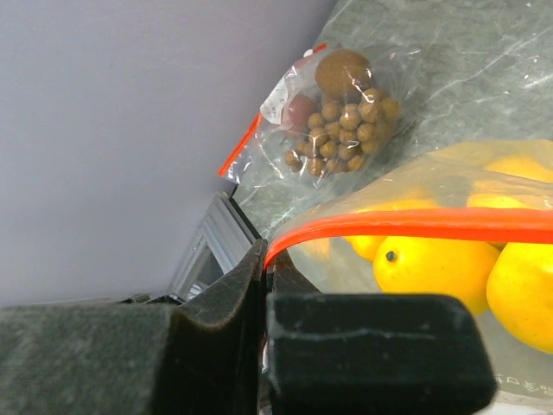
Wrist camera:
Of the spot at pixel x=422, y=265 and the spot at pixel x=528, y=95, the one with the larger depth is the spot at pixel x=528, y=95.
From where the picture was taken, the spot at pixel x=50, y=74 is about 0.410 meters away.
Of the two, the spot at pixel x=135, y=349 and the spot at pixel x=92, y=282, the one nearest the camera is the spot at pixel x=135, y=349.
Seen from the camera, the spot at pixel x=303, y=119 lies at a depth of 0.422 meters.
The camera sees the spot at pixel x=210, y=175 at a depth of 0.641 meters.
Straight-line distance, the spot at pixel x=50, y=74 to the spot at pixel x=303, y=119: 0.314 meters.
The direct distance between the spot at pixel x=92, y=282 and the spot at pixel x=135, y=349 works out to 0.732 meters.
